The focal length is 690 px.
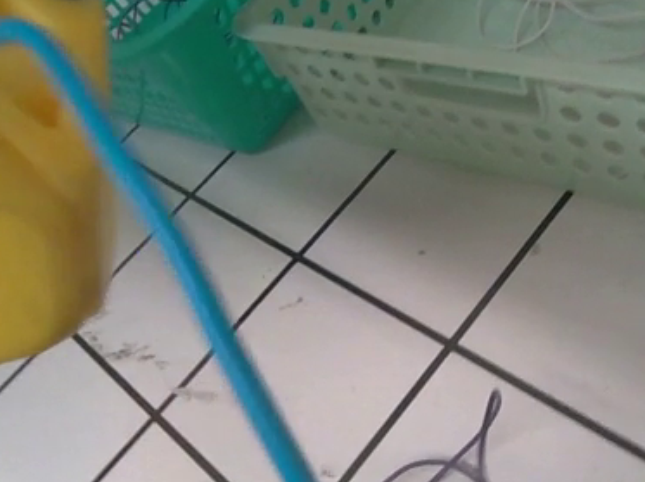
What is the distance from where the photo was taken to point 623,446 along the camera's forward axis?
221 mm

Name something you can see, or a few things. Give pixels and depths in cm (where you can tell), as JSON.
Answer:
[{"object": "pale green basket", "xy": [562, 120], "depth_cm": 25.5}, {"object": "blue cable", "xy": [208, 310]}]

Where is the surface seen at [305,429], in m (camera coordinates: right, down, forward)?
(-0.007, 0.078, 0.280)

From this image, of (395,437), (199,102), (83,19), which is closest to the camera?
(83,19)

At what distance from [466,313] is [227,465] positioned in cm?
11.8

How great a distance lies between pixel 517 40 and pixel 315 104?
0.382 ft

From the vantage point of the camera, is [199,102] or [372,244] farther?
[199,102]

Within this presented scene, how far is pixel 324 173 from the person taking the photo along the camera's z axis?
0.373 m

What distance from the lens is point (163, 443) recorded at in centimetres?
30.6

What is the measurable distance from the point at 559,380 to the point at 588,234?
2.71 inches

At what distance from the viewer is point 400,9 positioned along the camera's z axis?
0.416m

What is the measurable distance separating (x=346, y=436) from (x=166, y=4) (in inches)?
16.02

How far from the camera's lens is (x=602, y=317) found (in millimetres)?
253

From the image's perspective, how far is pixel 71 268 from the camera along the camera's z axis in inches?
2.46

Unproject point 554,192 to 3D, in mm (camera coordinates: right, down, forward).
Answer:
(104, -22, 300)

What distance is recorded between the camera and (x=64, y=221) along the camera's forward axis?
6.2cm

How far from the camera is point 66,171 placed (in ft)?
0.218

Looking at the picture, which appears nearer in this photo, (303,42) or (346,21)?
(303,42)
